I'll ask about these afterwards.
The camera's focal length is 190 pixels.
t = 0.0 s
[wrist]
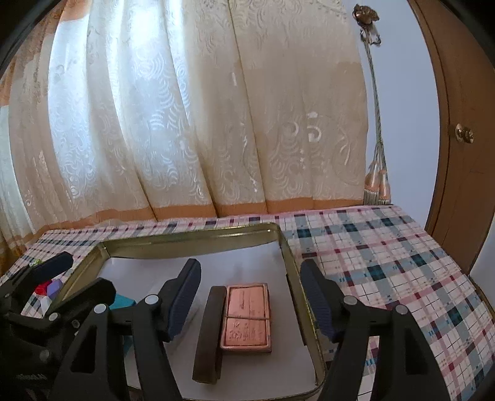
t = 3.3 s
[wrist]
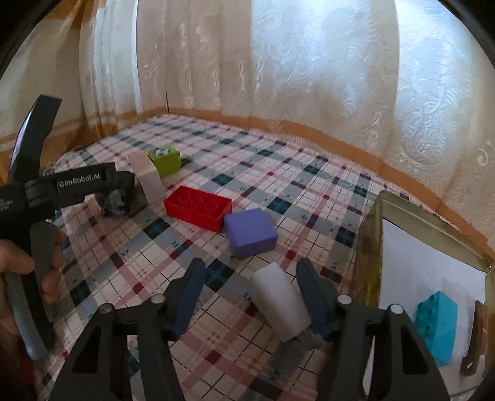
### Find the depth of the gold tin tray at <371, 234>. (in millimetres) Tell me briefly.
Somewhere near 142 millimeters.

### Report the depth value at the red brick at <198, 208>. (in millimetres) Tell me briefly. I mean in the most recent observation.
I'd say 180 millimeters.

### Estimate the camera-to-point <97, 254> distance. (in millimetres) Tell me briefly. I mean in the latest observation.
147 millimeters, roughly.

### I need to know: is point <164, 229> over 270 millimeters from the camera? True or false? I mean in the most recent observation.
False.

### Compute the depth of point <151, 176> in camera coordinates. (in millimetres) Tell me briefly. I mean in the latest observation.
Looks like 189 millimeters.

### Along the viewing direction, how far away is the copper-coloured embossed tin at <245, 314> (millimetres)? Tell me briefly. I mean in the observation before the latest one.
I'd say 152 millimeters.

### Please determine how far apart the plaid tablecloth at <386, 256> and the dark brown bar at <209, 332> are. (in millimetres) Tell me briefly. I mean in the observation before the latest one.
Roughly 245 millimeters in a straight line.

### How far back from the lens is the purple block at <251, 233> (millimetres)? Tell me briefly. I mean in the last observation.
160 millimeters or so.

